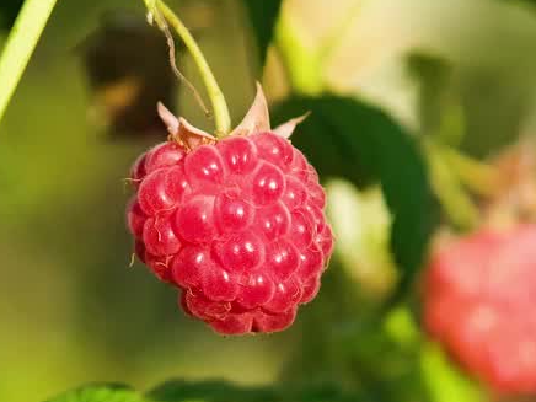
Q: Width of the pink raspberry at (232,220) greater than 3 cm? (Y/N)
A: N
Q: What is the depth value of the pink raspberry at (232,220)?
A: 24 cm
